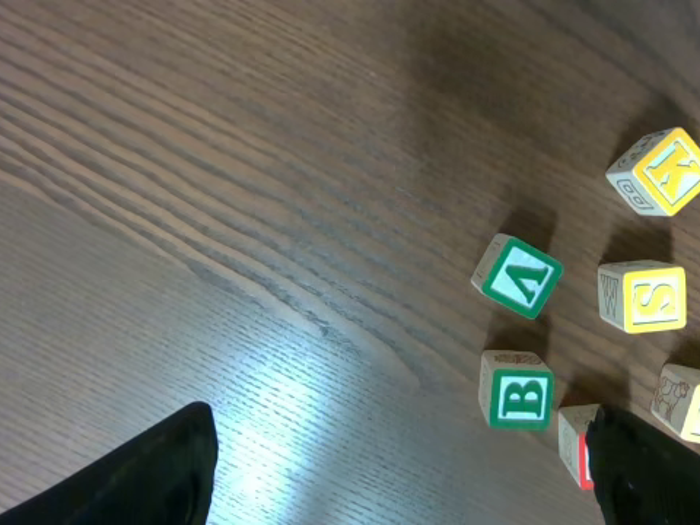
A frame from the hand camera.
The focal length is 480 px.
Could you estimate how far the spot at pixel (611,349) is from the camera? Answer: About 245 mm.
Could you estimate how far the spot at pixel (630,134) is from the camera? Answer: About 231 mm.
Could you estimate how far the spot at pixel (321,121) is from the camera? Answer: About 247 mm.
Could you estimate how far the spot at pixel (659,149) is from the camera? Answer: About 203 mm.
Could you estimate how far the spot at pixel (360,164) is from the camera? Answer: About 247 mm.
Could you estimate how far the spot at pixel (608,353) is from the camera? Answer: About 245 mm.
